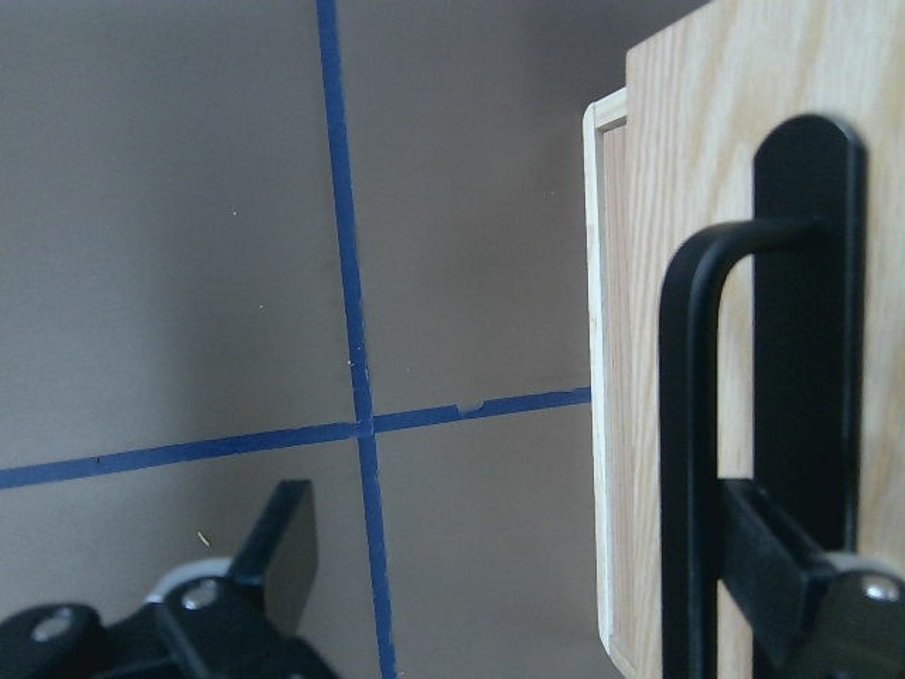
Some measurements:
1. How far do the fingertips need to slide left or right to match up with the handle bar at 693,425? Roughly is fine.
right: 4 cm
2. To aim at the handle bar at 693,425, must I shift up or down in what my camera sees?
up
